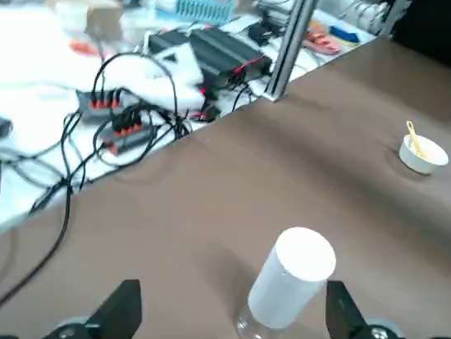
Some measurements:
[request] How far must the arm move sideways so the gripper is aligned with the oil pot at (288, 282) in millimeters?
[reply] Something like 39 millimetres to the right.
[request] Determine if the end effector, advanced 80 millimetres along its pointing direction, would still be short of the oil pot at (288, 282).
[reply] Yes.
